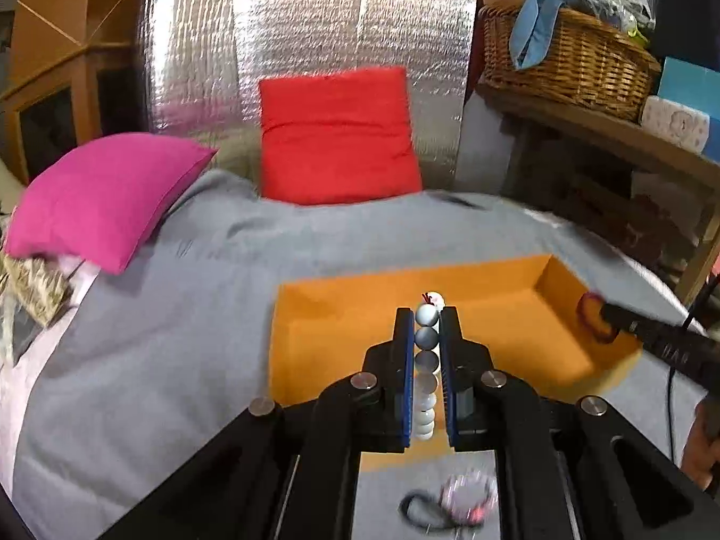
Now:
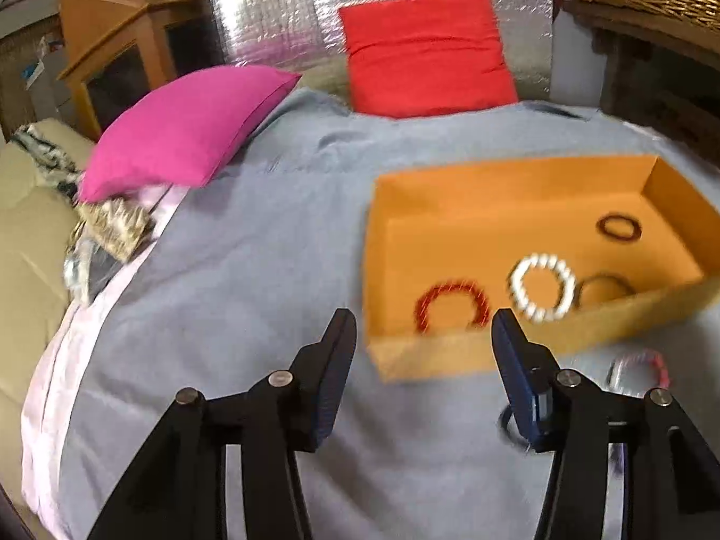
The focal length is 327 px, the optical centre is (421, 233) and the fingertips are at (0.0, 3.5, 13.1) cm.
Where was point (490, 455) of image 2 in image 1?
[392, 536]
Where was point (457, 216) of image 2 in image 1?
[357, 317]
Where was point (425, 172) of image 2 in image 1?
[326, 280]
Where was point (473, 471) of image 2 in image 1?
out of view
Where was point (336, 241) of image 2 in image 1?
[244, 335]
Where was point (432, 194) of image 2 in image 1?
[332, 298]
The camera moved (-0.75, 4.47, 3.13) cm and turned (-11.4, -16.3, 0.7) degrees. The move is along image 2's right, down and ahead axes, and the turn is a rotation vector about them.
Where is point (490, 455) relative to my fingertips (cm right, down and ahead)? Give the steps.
In image 1: (392, 536)
Lens distortion: too large to triangulate
Depth ≈ 18.2 cm
Right of the camera ≈ 4.7 cm
Down from the camera ≈ 15.1 cm
Offset = (right, down, depth) − fingertips = (4.7, 15.1, 18.2) − (0.0, 3.5, 13.1) = (4.7, 11.6, 5.1) cm
Between the fingers? no
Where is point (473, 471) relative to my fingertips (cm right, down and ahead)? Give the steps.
In image 1: out of view, so can't triangulate
Depth ≈ 17.5 cm
Right of the camera ≈ 3.5 cm
Down from the camera ≈ 16.0 cm
Offset = (right, down, depth) − fingertips = (3.5, 16.0, 17.5) − (0.0, 3.5, 13.1) = (3.5, 12.5, 4.4) cm
Between the fingers? no
